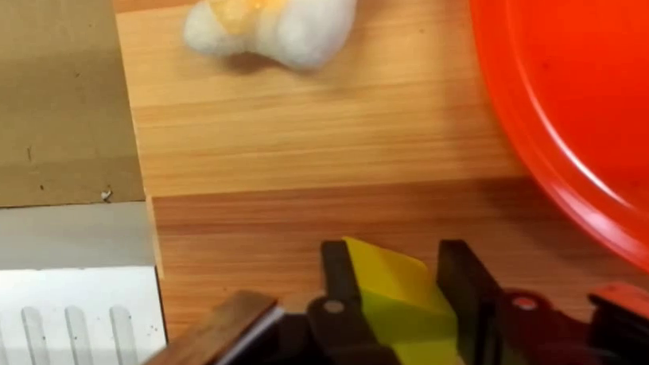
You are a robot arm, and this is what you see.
[request] The yellow toy at (398, 300) and the surface at (243, 191): which is further from the camera? Answer in a sentence. If something is missing from the image, reply "NOT_FOUND".
[reply] The surface at (243, 191) is deeper.
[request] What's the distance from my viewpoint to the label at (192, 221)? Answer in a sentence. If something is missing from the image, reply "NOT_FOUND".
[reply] NOT_FOUND
[request] What is the direct line distance between the surface at (276, 92) and the surface at (130, 210)? Tell me briefly.
[reply] 14.6 centimeters
